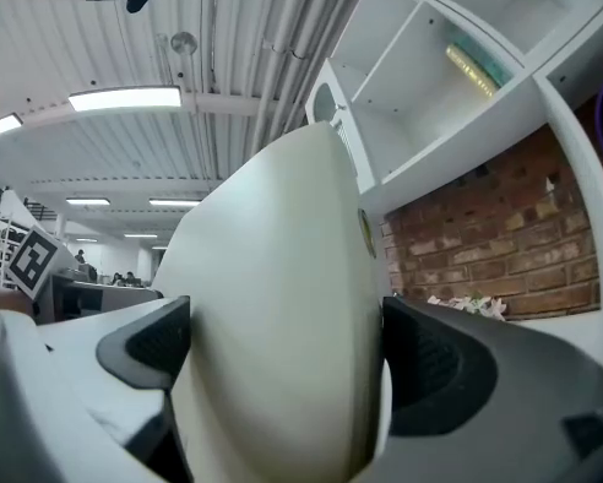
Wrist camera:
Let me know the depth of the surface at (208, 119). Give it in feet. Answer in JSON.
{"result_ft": 6.3}
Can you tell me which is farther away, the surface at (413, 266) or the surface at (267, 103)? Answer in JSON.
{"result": "surface at (267, 103)"}
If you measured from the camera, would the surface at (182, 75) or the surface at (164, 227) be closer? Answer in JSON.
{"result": "surface at (182, 75)"}
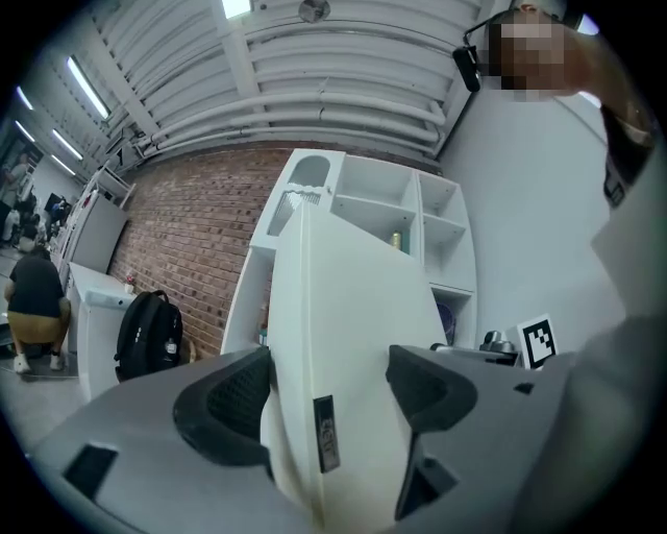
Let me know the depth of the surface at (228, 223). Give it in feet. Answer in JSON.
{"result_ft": 3.4}
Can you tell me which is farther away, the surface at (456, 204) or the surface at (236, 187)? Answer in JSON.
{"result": "surface at (236, 187)"}
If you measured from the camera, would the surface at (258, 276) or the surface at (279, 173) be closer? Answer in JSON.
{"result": "surface at (258, 276)"}
